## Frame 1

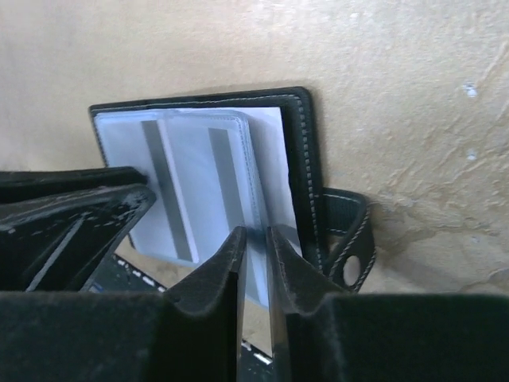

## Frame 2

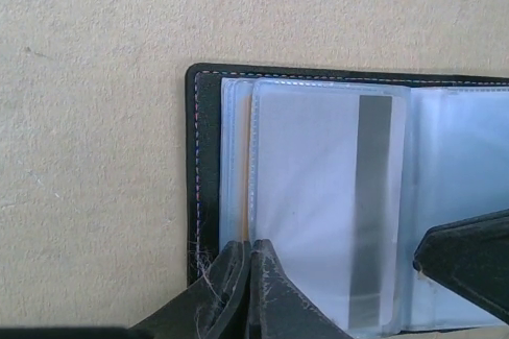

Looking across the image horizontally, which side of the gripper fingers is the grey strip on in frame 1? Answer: left
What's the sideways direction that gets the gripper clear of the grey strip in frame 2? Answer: left
